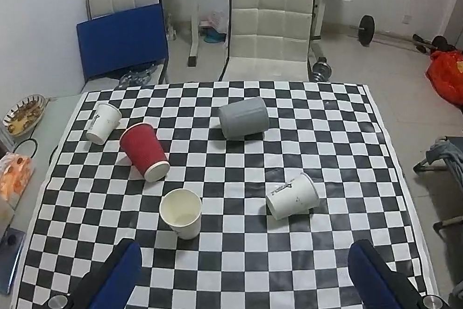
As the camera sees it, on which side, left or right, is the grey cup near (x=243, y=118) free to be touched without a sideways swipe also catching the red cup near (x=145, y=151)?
right
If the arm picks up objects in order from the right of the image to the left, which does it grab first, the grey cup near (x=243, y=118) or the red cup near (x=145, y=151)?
the grey cup
